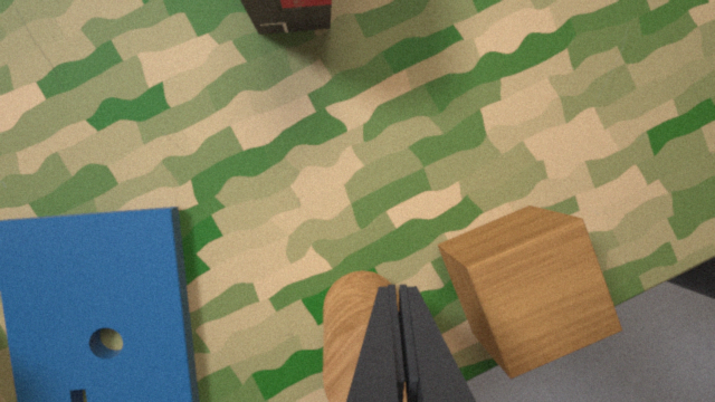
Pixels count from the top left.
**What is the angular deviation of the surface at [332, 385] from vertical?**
90 degrees

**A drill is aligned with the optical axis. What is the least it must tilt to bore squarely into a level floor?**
7 degrees

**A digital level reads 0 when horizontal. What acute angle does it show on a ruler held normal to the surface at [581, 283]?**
90 degrees

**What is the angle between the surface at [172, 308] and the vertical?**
90 degrees

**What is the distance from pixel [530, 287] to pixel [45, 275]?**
7.8 inches

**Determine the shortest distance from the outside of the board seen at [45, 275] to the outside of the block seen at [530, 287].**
4.6 inches

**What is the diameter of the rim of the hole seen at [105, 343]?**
0.6 inches

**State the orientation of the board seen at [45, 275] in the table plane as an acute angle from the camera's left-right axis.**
86 degrees

